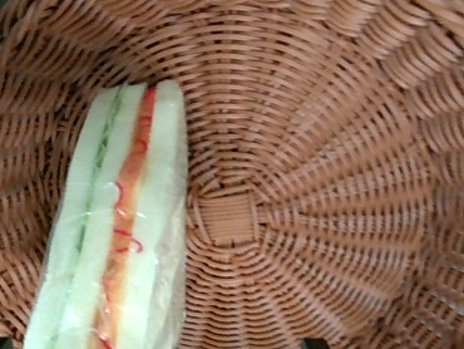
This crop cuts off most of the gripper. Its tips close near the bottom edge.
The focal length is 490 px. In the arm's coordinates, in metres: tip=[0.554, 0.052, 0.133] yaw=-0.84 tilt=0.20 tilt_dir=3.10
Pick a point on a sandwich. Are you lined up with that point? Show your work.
Sandwich: at (112, 251)
Where the gripper would land: (203, 221)
Gap right in the picture ~ -0.030 m
Gap up in the picture ~ 0.011 m (measured parallel to the ground, though from here the point appears below the landing spot)
Picture right, in the arm's axes = (cos(yaw), sin(yaw)) = (cos(-0.84), sin(-0.84)) = (0.667, -0.745)
Picture up, in the arm's axes = (-sin(yaw), cos(yaw)) = (0.745, 0.667)
Move = gap right * picture right + gap up * picture up = -0.030 * (0.667, -0.745) + 0.011 * (0.745, 0.667) = (-0.012, 0.030) m
Goal = tip + move = (0.554, 0.052) + (-0.012, 0.030) = (0.542, 0.082) m
Length of the move = sqrt((-0.012)**2 + 0.030**2) = 0.032 m
Lined up (within 0.02 m)? 0.032 >= 0.02, so no
